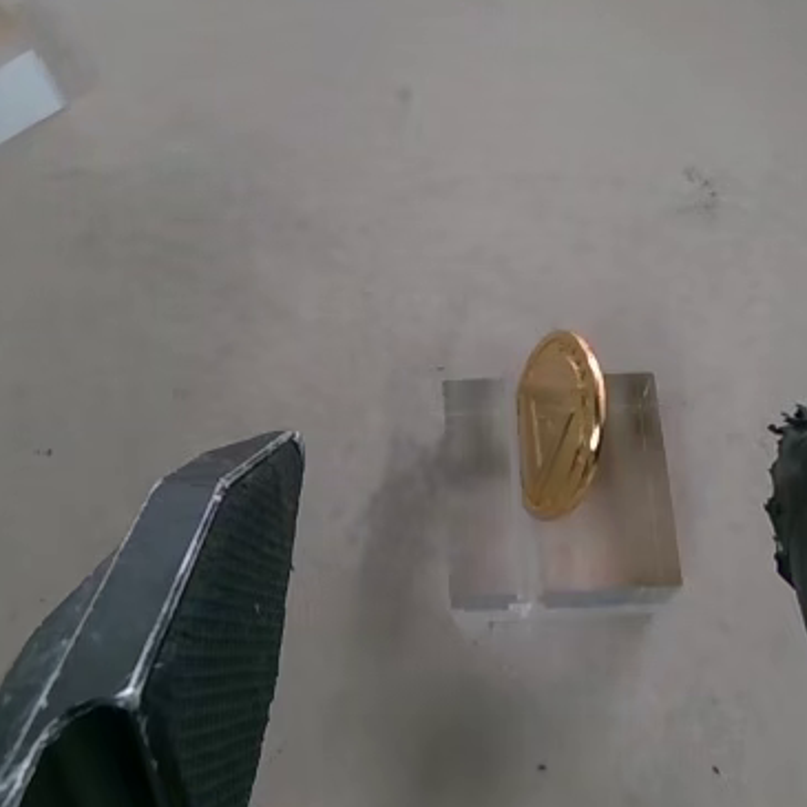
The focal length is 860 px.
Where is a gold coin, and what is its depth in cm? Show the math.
Position in the image: (560, 385)
Opposite edges: (561, 332), (561, 514)
Apparent size = 514 − 332 = 182 px
True size ≈ 2.7 cm
Depth = focal length × true size ÷ apparent size = 860 × 2.7 ÷ 182 = 12.8 cm
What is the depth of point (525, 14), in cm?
18.2
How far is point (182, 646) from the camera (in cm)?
6.7
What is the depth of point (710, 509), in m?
0.13
